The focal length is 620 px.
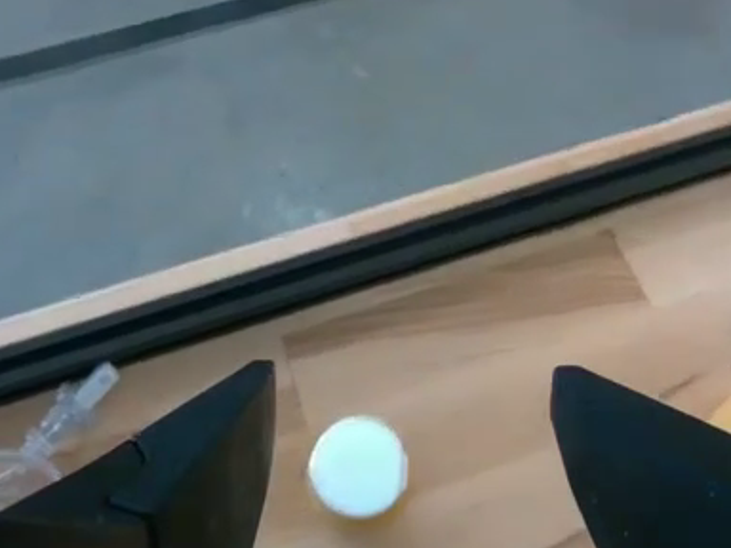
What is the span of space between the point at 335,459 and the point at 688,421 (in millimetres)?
106

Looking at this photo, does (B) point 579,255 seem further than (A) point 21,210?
No

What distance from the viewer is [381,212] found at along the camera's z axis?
300mm

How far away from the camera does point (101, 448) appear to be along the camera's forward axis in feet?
0.877

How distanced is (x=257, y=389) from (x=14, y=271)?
1.333 m

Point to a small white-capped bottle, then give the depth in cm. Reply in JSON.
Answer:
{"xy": [358, 467], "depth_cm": 16.9}

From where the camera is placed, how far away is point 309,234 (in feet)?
0.972

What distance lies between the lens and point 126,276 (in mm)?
1224

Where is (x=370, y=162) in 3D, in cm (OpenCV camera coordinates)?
(1.0, -24.0, 133.4)

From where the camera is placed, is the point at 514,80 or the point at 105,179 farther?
the point at 514,80

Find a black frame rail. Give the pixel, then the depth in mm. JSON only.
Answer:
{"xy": [374, 257], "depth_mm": 286}

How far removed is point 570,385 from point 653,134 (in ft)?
0.875

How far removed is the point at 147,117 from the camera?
138.9 centimetres

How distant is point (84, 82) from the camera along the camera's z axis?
143.1cm

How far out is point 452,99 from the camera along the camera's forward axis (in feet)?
4.613

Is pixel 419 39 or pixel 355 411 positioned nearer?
pixel 355 411

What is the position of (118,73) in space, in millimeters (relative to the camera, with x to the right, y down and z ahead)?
(-580, -472, 1442)

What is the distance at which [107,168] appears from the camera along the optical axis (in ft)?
4.374

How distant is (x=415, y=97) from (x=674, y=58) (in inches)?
24.58
